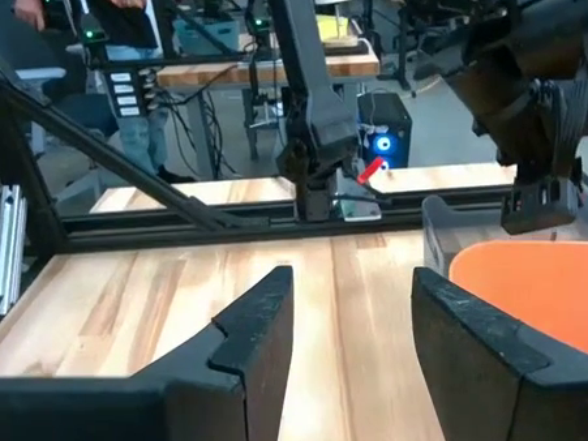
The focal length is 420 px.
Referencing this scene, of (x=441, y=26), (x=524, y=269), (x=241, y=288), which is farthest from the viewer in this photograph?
(x=241, y=288)

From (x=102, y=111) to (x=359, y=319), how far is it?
219.3 cm

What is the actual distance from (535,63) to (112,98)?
1.80 m

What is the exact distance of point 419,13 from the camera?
316 millimetres

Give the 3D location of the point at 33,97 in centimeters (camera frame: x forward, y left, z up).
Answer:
(48.7, 29.0, 13.7)

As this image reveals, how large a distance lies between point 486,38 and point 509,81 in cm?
3.7

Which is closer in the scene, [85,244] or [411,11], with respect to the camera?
[411,11]

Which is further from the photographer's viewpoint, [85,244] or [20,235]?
[85,244]

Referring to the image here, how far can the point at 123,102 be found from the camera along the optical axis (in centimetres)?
178.7

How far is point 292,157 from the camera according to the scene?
511mm

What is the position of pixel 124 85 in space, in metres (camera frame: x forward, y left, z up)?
(1.741, 0.679, 0.543)

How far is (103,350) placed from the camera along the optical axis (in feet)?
1.43

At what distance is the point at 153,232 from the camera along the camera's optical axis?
59.4cm

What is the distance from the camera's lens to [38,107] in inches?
19.24

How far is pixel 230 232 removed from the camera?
0.58 metres

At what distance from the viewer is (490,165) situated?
714mm

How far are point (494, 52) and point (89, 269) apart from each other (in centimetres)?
51.7

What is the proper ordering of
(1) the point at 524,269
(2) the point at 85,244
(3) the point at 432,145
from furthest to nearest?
(3) the point at 432,145, (2) the point at 85,244, (1) the point at 524,269

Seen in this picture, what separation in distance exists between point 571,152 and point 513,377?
317mm

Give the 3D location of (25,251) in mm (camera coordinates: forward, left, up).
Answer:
(573, 350, -40)

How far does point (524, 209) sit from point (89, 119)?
2.28 m

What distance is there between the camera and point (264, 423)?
0.07m

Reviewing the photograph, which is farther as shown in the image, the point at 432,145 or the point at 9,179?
the point at 432,145
